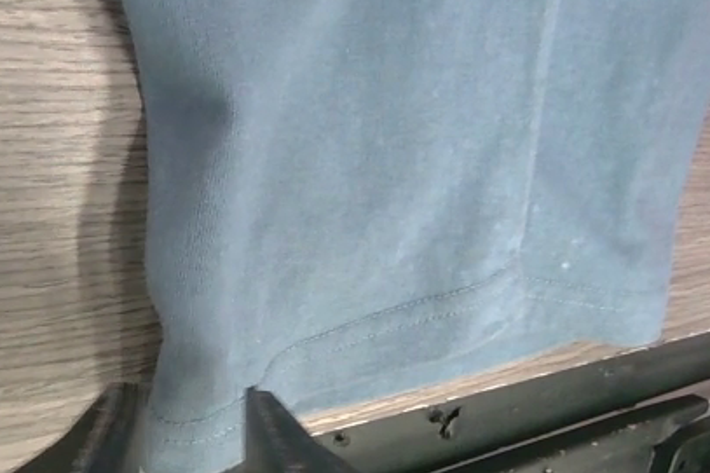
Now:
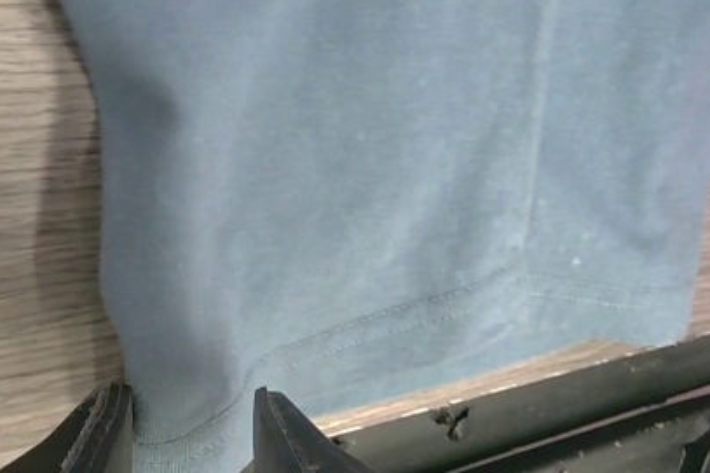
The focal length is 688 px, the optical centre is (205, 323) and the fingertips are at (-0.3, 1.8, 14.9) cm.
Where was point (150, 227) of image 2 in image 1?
[195, 218]
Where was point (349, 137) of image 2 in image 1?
[370, 141]
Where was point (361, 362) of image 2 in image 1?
[373, 355]
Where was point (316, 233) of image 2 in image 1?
[338, 230]
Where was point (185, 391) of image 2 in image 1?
[214, 375]
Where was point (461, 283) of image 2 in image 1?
[465, 282]
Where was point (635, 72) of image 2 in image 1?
[620, 91]
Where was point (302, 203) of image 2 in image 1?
[327, 202]
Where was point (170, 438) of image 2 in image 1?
[196, 418]
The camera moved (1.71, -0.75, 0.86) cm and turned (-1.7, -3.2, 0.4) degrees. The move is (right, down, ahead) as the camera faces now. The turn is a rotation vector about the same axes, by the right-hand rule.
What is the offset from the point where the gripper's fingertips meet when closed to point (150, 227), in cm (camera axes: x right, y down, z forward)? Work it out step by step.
Same point in image 1: (195, 218)
Lens distortion: small
Without the rotation = (195, 218) rotated by (1.7, 3.2, -0.4) degrees = (233, 197)
Disparity in x = 233 − 150 = 83 px
Pixels from centre = 233 − 205 = 28 px
Depth = (focal length × move right − pixels from centre × move ahead) ÷ disparity = (688 × 1.71 − 28 × 0.86) ÷ 83 = (1176.48 − 24.08) ÷ 83 = 1152.4 ÷ 83 = 13.9 cm
Right of the camera = (x − centre x) × depth ÷ focal length = (150 − 205) × 13.9 ÷ 688 = -1.1 cm
Down from the camera = (y − centre y) × depth ÷ focal length = (227 − 323) × 13.9 ÷ 688 = -1.9 cm
From the fingertips = (right, down, depth) − fingertips = (-1.1, -1.9, 13.9) − (-0.3, 1.8, 14.9) = (-0.8, -3.7, -1.0) cm
Between the fingers? no
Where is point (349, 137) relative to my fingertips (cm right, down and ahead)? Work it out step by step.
Same point in image 1: (370, 141)
Lens distortion: small
Without the rotation = (370, 141) rotated by (1.7, 3.2, -0.4) degrees = (411, 115)
Disparity in x = 411 − 349 = 62 px
Pixels from centre = 411 − 205 = 206 px
Depth = (focal length × move right − pixels from centre × move ahead) ÷ disparity = (688 × 1.71 − 206 × 0.86) ÷ 62 = (1176.48 − 177.16) ÷ 62 = 999.32 ÷ 62 = 16.1 cm
Right of the camera = (x − centre x) × depth ÷ focal length = (349 − 205) × 16.1 ÷ 688 = 3.4 cm
Down from the camera = (y − centre y) × depth ÷ focal length = (137 − 323) × 16.1 ÷ 688 = -4.4 cm
From the fingertips = (right, down, depth) − fingertips = (3.4, -4.4, 16.1) − (-0.3, 1.8, 14.9) = (3.7, -6.2, 1.2) cm
Between the fingers? no
